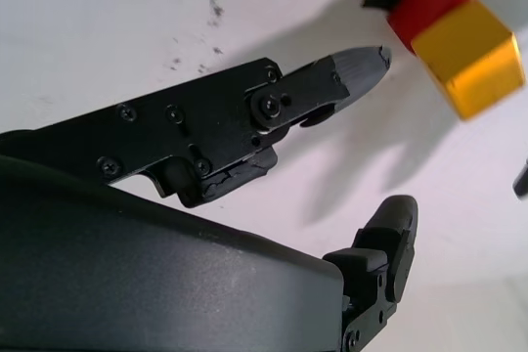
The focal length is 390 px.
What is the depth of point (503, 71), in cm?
23.2
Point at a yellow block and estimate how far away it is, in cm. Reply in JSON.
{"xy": [469, 52], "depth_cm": 22.6}
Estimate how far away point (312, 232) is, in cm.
51.5
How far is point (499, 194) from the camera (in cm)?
55.2
